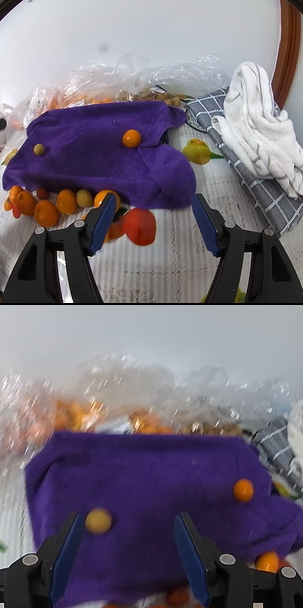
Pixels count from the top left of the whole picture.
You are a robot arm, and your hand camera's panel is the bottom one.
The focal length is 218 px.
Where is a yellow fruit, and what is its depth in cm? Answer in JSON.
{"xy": [98, 521], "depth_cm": 22.4}
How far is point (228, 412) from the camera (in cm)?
34.1
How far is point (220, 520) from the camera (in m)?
0.270
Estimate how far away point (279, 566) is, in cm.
22.5
